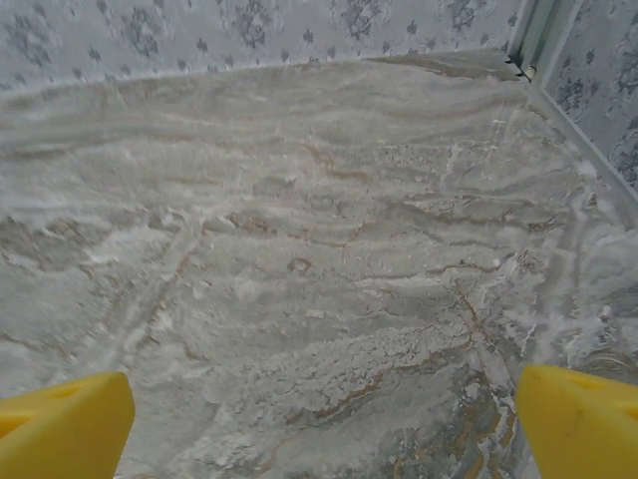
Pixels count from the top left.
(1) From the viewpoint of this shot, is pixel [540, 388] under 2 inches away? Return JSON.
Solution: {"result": false}
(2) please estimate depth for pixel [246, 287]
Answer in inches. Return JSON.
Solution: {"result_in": 9}
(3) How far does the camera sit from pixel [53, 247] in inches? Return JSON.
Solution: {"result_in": 10}
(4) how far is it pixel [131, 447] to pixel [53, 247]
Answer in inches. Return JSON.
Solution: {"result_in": 6}
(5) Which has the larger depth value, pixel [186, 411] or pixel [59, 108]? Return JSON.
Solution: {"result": "pixel [59, 108]"}
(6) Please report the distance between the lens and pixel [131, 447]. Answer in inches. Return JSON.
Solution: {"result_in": 7}
